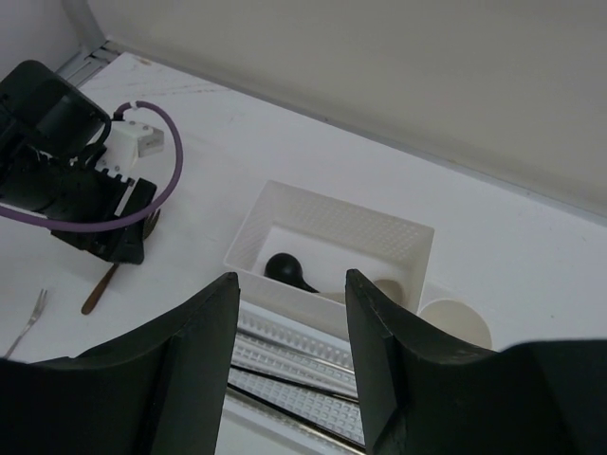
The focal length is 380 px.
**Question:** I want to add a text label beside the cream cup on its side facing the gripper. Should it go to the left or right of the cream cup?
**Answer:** left

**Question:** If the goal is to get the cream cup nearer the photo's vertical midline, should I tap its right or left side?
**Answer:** right

